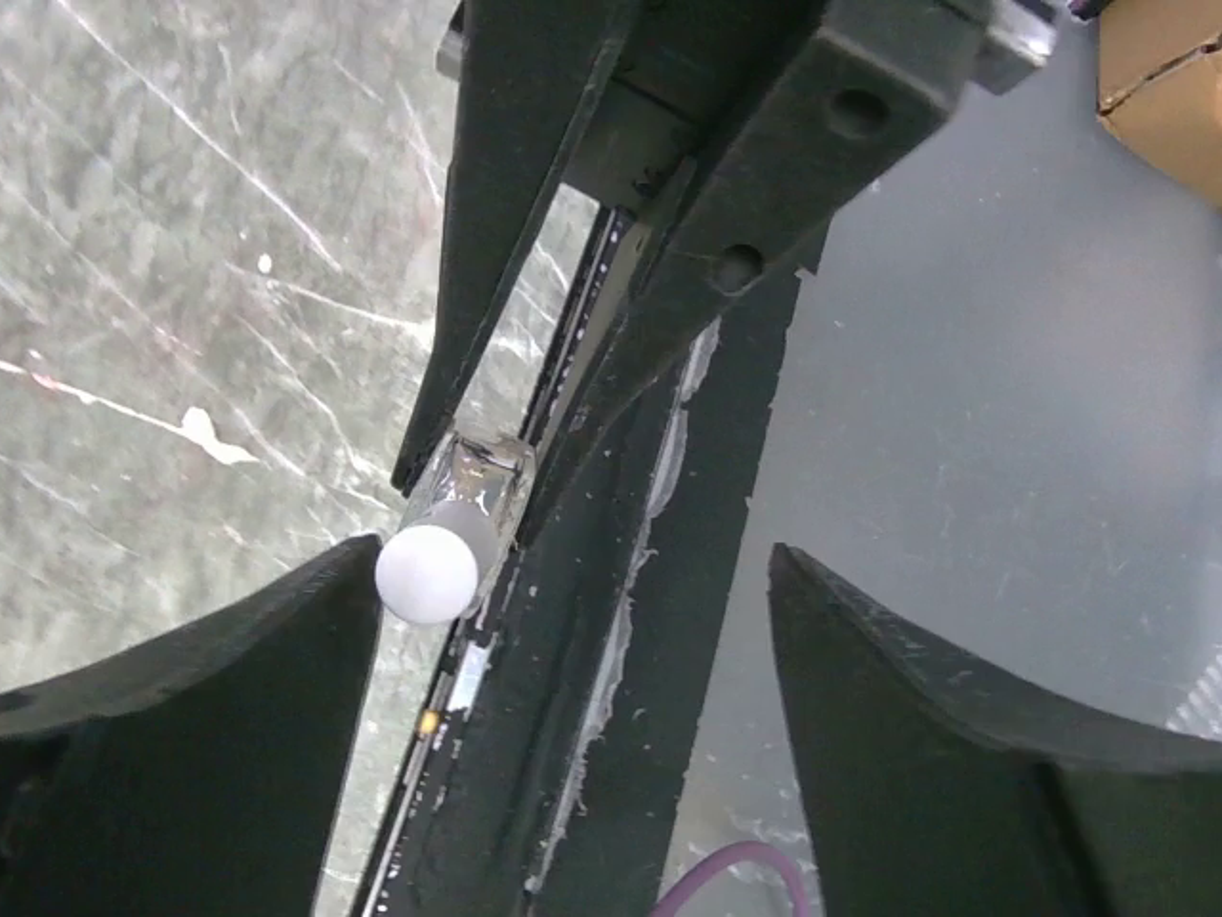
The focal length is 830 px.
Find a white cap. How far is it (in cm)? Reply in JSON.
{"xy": [424, 562], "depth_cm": 12.5}
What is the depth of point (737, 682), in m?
0.406
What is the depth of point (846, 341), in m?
0.481
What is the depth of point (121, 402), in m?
0.331
